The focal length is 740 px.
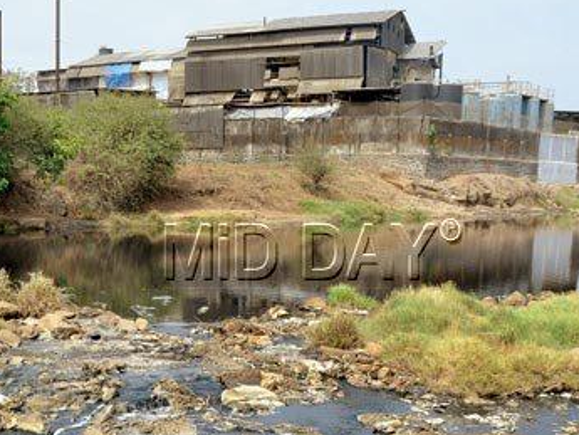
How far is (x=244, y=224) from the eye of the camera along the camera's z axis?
41908mm

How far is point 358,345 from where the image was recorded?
562 inches

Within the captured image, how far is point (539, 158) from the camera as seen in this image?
62.5 metres

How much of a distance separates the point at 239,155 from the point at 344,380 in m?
43.8

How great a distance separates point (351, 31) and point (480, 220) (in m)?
20.2

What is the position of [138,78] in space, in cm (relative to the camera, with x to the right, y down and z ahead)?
(-1422, -1310, 7073)

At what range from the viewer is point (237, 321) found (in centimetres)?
1650

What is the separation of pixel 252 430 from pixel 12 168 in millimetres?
32025

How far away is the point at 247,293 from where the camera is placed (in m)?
21.9

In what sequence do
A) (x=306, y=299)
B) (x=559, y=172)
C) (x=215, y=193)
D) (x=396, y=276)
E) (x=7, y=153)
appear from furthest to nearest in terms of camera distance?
(x=559, y=172) → (x=215, y=193) → (x=7, y=153) → (x=396, y=276) → (x=306, y=299)

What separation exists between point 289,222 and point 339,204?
4.81 meters

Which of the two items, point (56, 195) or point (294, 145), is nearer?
point (56, 195)

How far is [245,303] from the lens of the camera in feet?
66.6

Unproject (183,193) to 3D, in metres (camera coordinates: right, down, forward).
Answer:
(-6.74, -1.48, 47.51)

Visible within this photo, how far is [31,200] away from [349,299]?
1071 inches

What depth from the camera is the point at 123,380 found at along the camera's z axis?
12165 millimetres

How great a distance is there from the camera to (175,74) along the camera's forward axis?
68480mm

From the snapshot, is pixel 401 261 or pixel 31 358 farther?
pixel 401 261

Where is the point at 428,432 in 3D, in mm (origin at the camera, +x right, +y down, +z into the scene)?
(1915, 2952, 9951)

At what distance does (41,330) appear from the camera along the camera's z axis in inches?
603

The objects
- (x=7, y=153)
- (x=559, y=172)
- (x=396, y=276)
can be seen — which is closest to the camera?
(x=396, y=276)

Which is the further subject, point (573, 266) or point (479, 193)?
point (479, 193)

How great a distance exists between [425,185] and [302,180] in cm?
891
